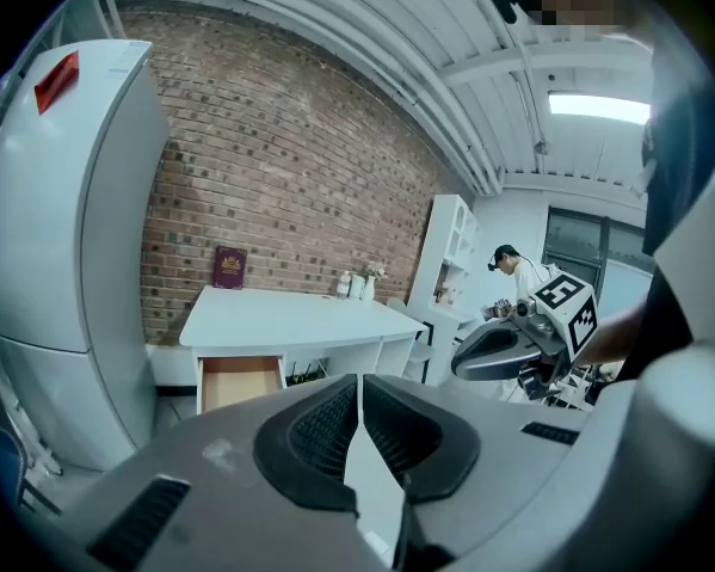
Operator: More than 4 feet between the camera and the drawer @ (x=239, y=383)? Yes or no?
Robot: no
Operator: More than 7 feet between the camera and point (x=364, y=228)? Yes or no?
Robot: no
Operator: More than 9 feet between the camera and point (x=407, y=147)? Yes or no?
Robot: no
Operator: More than 20 feet between the camera and point (x=479, y=220)? Yes or no?
Robot: no
Operator: More than 2.4 feet between the camera and point (x=248, y=263)? Yes or no?
Robot: yes
Operator: More than 2 feet between the camera and point (x=337, y=250)? Yes or no?
Robot: yes
